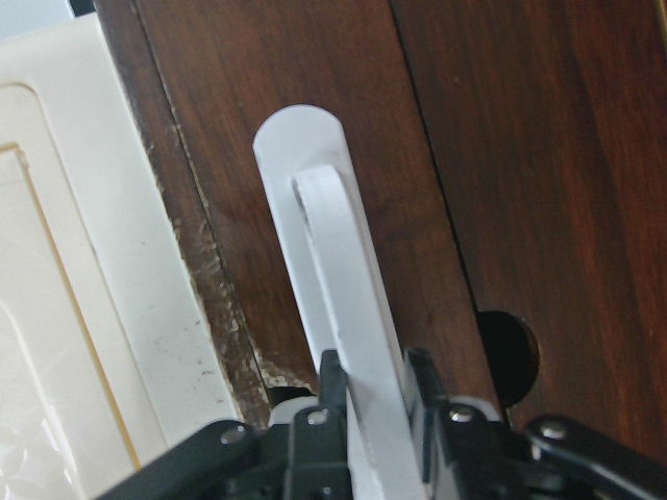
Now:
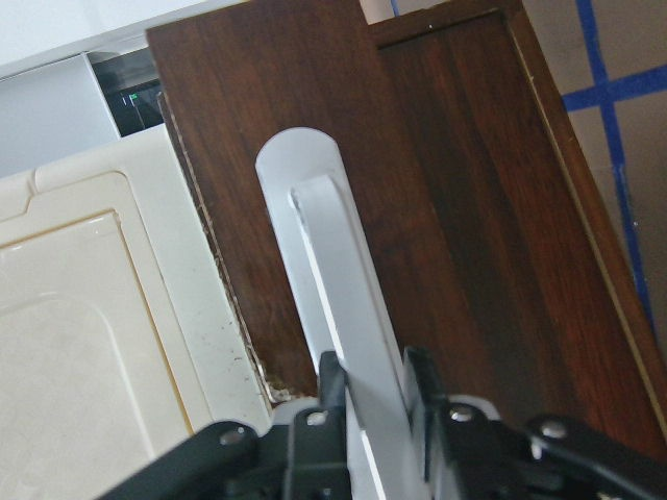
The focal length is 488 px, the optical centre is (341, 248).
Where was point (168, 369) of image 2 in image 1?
[105, 385]
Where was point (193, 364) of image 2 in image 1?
[142, 378]
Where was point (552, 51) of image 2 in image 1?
out of view
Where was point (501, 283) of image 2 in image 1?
[580, 281]
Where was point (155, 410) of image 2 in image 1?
[87, 441]
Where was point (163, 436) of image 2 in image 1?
[98, 476]
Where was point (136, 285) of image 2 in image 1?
[54, 264]
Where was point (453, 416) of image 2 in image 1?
on the gripper
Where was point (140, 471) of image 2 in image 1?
on the gripper
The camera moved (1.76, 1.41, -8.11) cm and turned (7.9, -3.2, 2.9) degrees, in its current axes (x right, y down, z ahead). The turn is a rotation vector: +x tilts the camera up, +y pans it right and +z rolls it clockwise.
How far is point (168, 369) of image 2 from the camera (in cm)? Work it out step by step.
Same point in image 1: (105, 385)
Lens distortion: small
Without the rotation = (105, 385) rotated by (-7.9, 3.2, -2.9) degrees = (136, 468)
Parallax in y = 468 − 369 = 99 px
Pixels from centre = 468 − 248 = 220 px
Depth = (focal length × move down − pixels from centre × move ahead) ÷ parallax = (488 × 1.41 − 220 × (-8.11)) ÷ 99 = (688.08 − (-1784.2)) ÷ 99 = 2472.28 ÷ 99 = 25.0 cm
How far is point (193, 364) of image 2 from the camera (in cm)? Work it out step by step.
Same point in image 1: (142, 378)
Lens distortion: small
Without the rotation = (142, 378) rotated by (-7.9, 3.2, -2.9) degrees = (173, 459)
Parallax in y = 459 − 364 = 95 px
Pixels from centre = 459 − 248 = 211 px
Depth = (focal length × move down − pixels from centre × move ahead) ÷ parallax = (488 × 1.41 − 211 × (-8.11)) ÷ 95 = (688.08 − (-1711.21)) ÷ 95 = 2399.29 ÷ 95 = 25.3 cm
